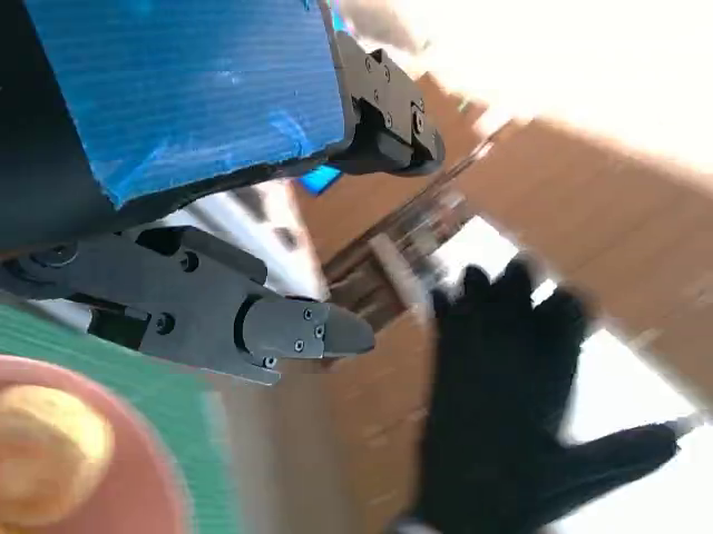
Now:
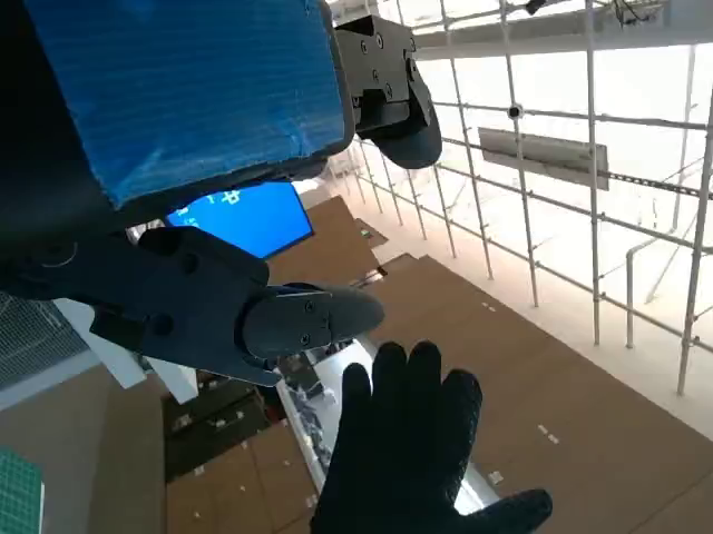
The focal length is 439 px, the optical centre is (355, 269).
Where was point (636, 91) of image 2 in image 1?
out of view
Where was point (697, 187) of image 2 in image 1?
out of view
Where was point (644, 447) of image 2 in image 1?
out of view
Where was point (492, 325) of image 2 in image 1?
[623, 183]
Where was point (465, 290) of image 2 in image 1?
[585, 149]
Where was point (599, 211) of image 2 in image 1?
out of view
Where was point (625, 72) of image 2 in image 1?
out of view
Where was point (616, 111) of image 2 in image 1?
out of view
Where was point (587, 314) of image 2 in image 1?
out of view
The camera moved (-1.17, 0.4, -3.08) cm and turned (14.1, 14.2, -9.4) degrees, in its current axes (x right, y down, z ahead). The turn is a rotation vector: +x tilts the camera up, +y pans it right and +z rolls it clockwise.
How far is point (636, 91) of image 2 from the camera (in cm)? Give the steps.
Match in image 1: out of view, so can't triangulate
Depth ≈ 238.3 cm
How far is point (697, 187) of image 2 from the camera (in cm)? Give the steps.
Match in image 1: out of view, so can't triangulate
Depth ≈ 232.2 cm
